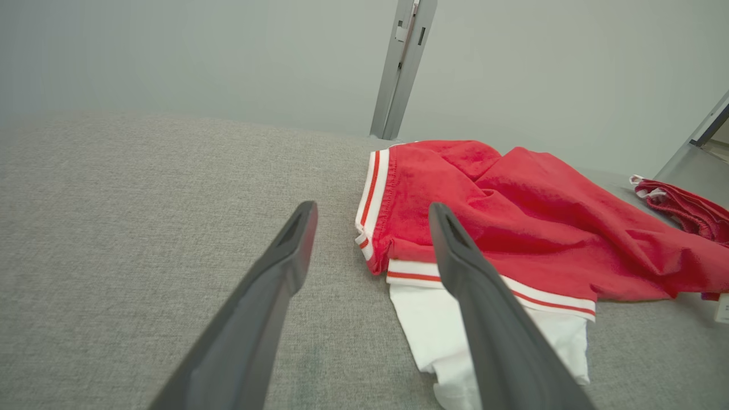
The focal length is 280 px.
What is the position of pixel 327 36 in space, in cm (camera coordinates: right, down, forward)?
(-7.4, -32.7, 56.7)

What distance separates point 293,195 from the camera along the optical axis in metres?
0.25

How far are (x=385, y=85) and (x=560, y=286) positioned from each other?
21.76 inches

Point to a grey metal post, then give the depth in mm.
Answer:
(402, 61), 621 mm

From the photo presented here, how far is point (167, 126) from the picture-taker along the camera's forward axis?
31.8cm

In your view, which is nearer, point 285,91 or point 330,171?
point 330,171

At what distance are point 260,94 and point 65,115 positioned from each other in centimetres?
36.5

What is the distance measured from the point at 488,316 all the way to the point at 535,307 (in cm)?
16.6

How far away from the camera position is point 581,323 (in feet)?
0.61

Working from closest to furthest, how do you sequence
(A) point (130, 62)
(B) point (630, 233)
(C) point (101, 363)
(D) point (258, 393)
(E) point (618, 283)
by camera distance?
(D) point (258, 393)
(C) point (101, 363)
(E) point (618, 283)
(B) point (630, 233)
(A) point (130, 62)

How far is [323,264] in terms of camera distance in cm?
19.4

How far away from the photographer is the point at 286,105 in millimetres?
642

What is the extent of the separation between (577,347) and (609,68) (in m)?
0.81

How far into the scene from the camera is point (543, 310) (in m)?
0.19

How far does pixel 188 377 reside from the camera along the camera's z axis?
0.05 meters

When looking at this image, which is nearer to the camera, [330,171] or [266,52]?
[330,171]

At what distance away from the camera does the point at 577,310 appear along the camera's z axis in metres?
0.19

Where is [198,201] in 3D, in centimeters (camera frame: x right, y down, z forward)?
(-13.3, 0.5, 22.1)
